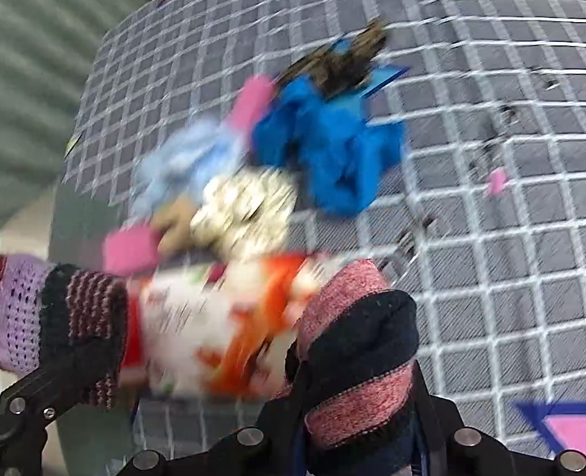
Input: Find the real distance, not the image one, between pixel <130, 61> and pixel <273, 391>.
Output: approx 52.4 cm
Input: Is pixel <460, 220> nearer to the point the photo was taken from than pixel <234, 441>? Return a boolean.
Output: false
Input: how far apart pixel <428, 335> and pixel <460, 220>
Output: Straight line: 9.1 cm.
